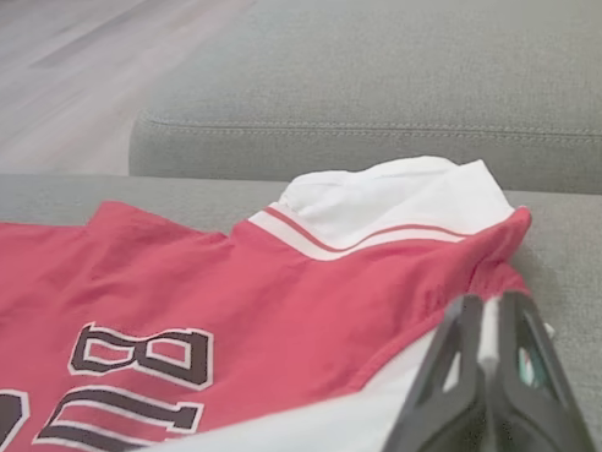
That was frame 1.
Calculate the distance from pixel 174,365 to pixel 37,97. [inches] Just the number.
62.9
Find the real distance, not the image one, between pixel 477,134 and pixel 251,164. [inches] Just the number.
8.0
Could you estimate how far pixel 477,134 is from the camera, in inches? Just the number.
19.4
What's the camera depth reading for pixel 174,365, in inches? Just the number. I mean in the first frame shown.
10.1
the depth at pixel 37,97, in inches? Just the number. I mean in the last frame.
67.2
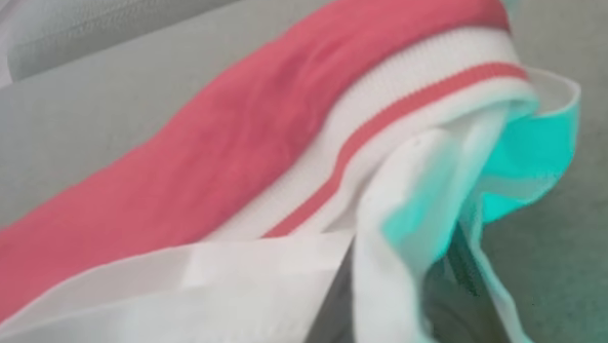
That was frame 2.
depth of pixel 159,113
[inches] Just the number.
9.5
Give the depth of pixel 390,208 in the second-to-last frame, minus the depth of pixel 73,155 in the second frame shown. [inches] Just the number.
2.6
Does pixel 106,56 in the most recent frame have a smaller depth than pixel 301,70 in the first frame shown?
Yes
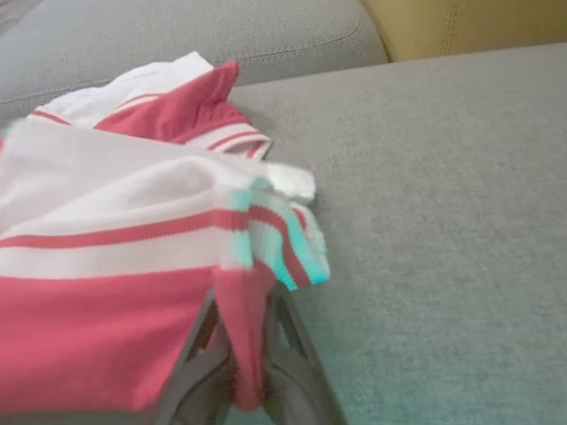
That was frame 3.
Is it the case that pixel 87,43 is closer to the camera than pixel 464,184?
No
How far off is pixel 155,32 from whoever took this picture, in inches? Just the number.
20.5
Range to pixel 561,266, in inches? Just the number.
6.0
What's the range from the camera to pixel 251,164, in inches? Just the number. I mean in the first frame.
22.6
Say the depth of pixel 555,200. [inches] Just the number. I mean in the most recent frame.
7.1
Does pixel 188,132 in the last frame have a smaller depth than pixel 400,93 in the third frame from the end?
Yes
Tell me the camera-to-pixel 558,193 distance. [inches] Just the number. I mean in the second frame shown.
5.0
